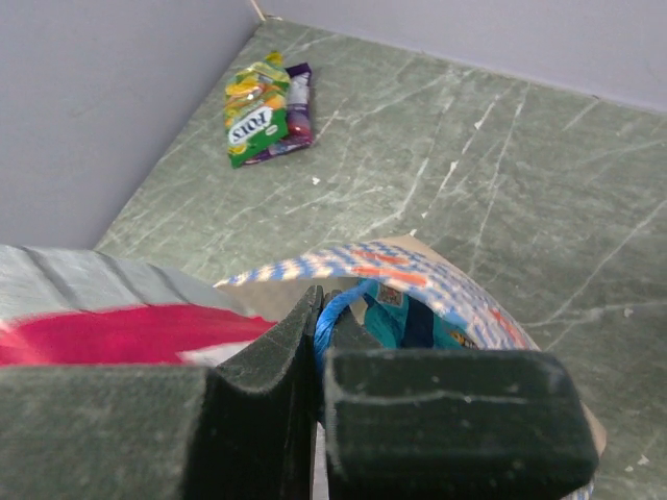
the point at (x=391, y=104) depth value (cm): 64.4
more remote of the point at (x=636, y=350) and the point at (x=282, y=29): point at (x=282, y=29)
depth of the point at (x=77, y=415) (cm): 3.4
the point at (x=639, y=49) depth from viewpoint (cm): 46.3
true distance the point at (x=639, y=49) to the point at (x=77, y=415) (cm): 61.0
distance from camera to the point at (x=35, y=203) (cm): 66.0
